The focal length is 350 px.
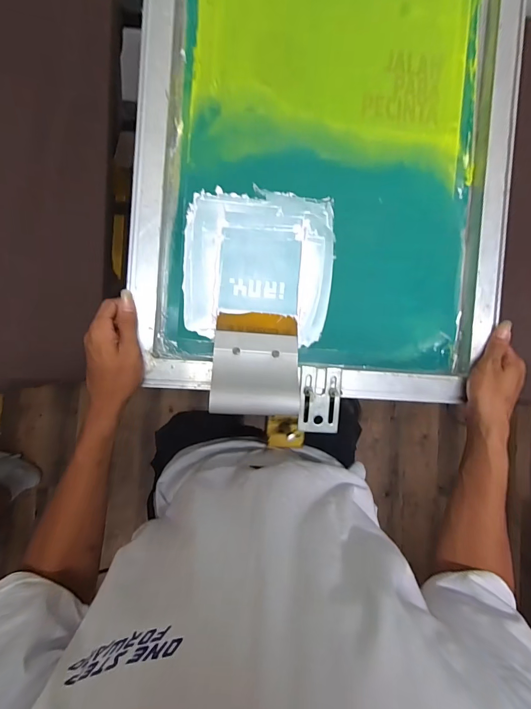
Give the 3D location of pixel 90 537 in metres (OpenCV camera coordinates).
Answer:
(-0.185, 0.193, 0.372)

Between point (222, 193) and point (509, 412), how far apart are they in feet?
1.424

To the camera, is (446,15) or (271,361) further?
(446,15)

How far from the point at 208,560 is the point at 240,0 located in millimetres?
619

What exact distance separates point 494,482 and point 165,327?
0.425 m

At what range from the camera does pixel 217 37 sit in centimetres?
43.6

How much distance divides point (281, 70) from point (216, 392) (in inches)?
16.11

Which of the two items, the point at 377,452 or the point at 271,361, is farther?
the point at 377,452

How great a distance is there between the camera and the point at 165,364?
1.372 ft

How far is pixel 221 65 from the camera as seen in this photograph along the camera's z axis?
43.7 centimetres

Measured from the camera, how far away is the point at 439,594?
35.9 cm

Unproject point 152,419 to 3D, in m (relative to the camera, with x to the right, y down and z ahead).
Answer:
(-0.434, 0.250, 1.358)

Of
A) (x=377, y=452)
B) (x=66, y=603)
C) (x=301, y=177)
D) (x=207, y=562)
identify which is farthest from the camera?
(x=377, y=452)

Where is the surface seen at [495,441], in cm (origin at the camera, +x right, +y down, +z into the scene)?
(26.4, 9.9, 40.3)

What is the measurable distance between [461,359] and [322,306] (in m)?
0.199

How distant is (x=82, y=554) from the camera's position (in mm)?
361

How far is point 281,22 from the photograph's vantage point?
0.442 meters

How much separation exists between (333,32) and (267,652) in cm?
63.5

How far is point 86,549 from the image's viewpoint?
366 millimetres

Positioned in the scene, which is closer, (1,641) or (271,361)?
(1,641)

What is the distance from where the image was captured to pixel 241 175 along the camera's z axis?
17.59 inches

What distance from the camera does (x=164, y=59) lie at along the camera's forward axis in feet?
1.344

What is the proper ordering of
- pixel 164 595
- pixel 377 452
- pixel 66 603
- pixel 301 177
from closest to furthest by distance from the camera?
pixel 164 595, pixel 66 603, pixel 301 177, pixel 377 452
